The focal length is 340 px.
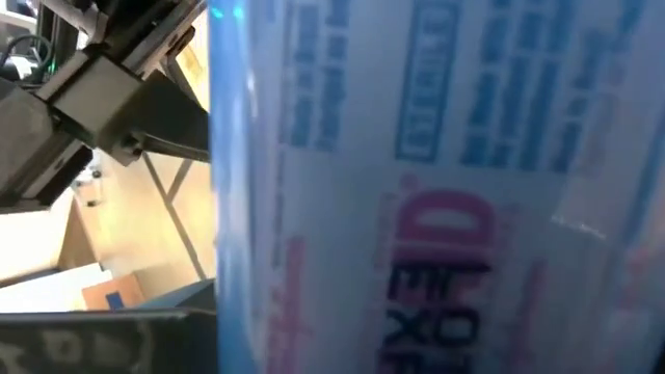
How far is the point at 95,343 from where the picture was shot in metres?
0.033

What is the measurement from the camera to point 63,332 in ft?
0.109

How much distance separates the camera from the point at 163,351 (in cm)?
3.5

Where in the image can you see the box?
(416, 187)
